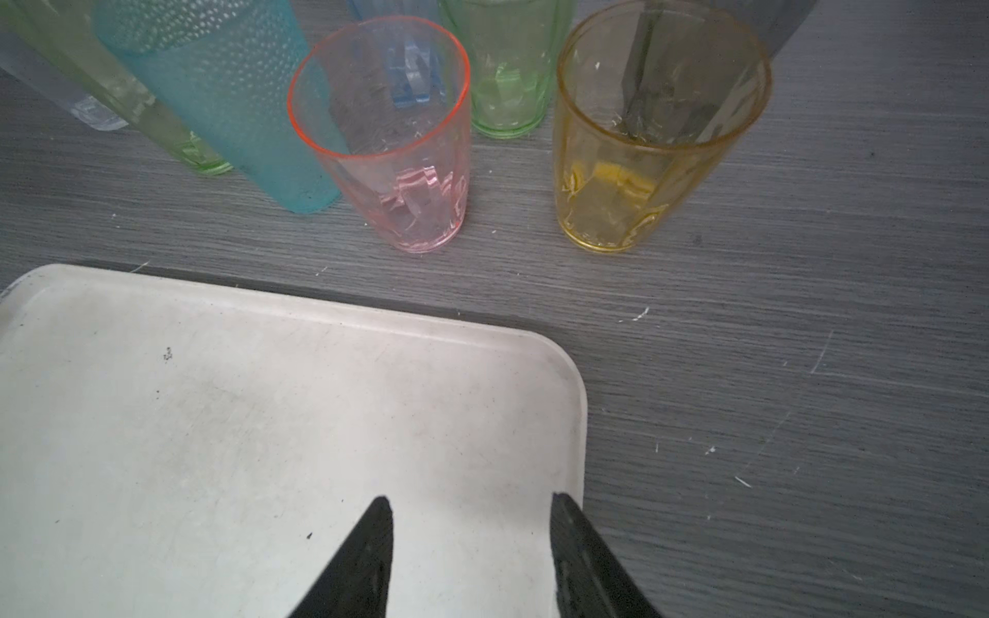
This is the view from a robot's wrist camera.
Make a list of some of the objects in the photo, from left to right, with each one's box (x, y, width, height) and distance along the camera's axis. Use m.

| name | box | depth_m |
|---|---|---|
| white tray | [0, 265, 587, 353] | 0.199 |
| blue transparent cup | [94, 0, 245, 213] | 0.151 |
| pink transparent cup | [287, 16, 183, 237] | 0.200 |
| green transparent cup | [439, 0, 136, 139] | 0.190 |
| yellow transparent cup | [553, 0, 218, 252] | 0.185 |
| gray transparent cup | [621, 0, 196, 143] | 0.194 |

